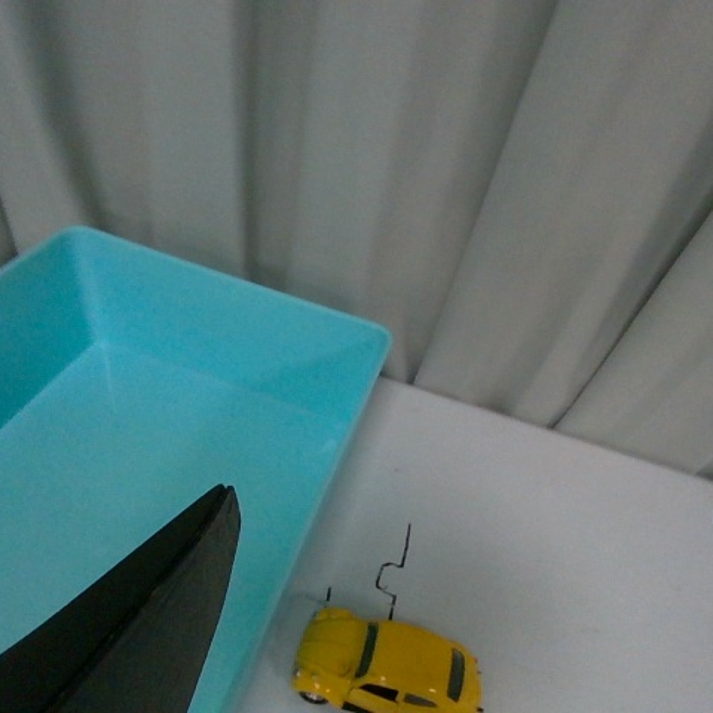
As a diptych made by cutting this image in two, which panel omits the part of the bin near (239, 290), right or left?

Right.

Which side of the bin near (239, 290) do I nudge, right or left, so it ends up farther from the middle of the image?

Right.

